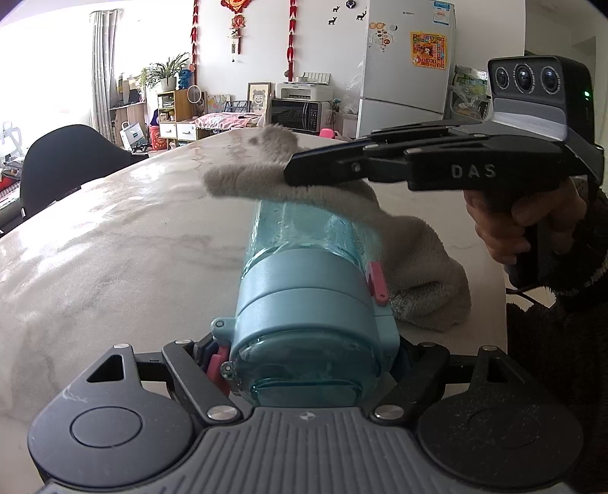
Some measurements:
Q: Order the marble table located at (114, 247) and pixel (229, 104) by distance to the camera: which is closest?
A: The marble table located at (114, 247) is closest.
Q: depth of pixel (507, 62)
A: Around 11 cm.
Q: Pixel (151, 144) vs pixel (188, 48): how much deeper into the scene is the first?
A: Pixel (151, 144) is 82 cm farther back.
